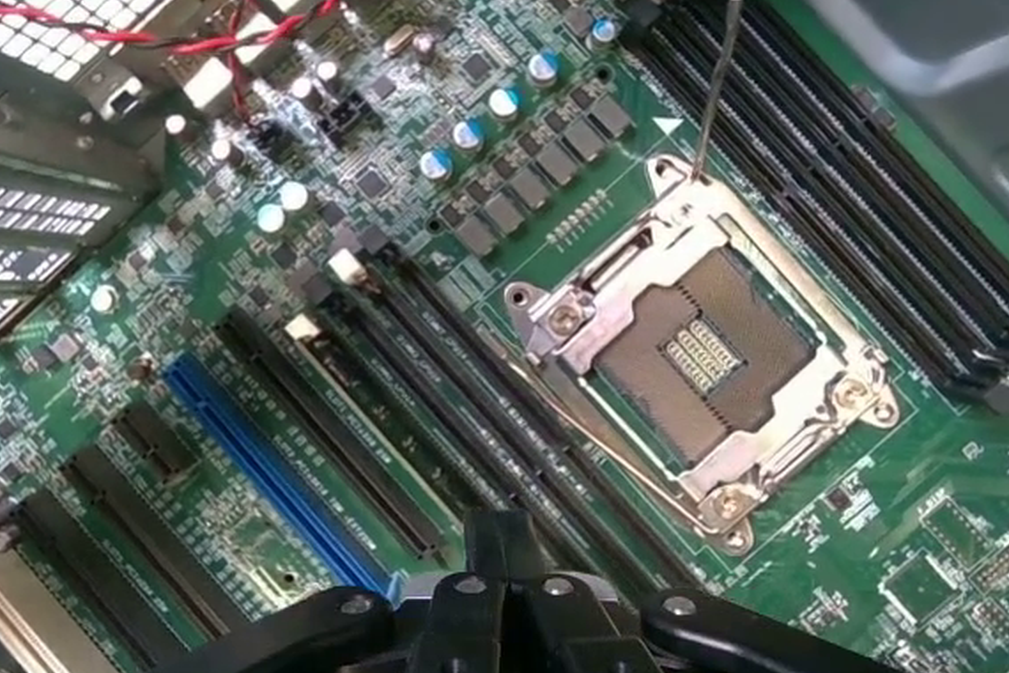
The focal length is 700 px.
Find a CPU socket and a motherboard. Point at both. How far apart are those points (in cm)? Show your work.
CPU socket: at (693, 330), depth ≈ 20.2 cm
Motherboard: at (485, 296), depth ≈ 20.6 cm
Offset across the image ≈ 6.1 cm
Depth offset = 20.6 - 20.2 = 0.4 cm
Total distance = √(offset across the image² + depth offset²) = √(6.1² + 0.4²) = 6.1 cm
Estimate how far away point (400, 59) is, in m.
0.207
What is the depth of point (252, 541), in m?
0.208
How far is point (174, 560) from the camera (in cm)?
20.7
